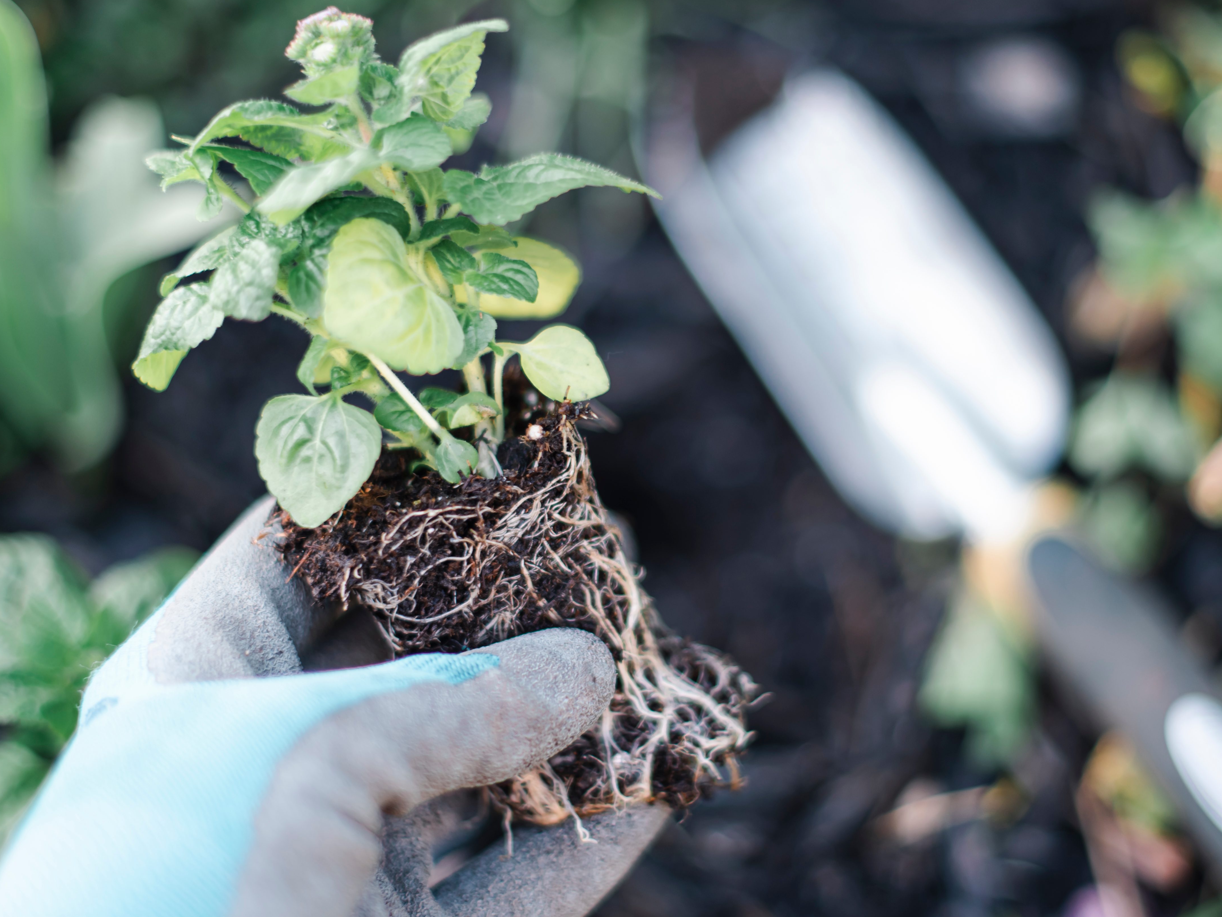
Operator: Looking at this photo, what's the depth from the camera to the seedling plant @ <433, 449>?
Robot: about 20 cm
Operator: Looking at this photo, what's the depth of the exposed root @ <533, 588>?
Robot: about 20 cm
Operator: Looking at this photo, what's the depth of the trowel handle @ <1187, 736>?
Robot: about 30 cm
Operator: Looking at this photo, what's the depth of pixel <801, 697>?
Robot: about 38 cm
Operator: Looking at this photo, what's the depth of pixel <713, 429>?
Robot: about 43 cm
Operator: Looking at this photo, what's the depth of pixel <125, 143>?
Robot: about 34 cm
